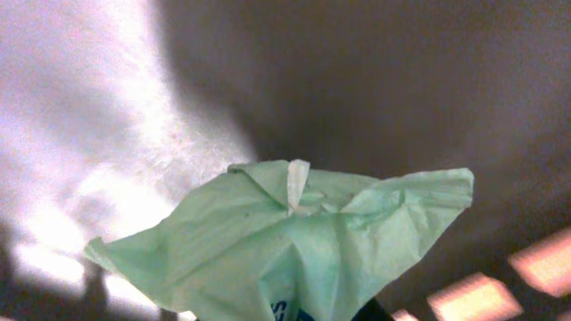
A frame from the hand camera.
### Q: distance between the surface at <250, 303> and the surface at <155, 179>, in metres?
0.056 metres

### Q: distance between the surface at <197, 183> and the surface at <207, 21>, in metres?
0.053 metres

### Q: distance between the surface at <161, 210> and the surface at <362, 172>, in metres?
0.075 metres

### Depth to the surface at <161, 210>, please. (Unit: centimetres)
10.8 centimetres

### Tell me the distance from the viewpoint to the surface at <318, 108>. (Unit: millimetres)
89 millimetres

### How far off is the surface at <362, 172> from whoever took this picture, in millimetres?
103 millimetres

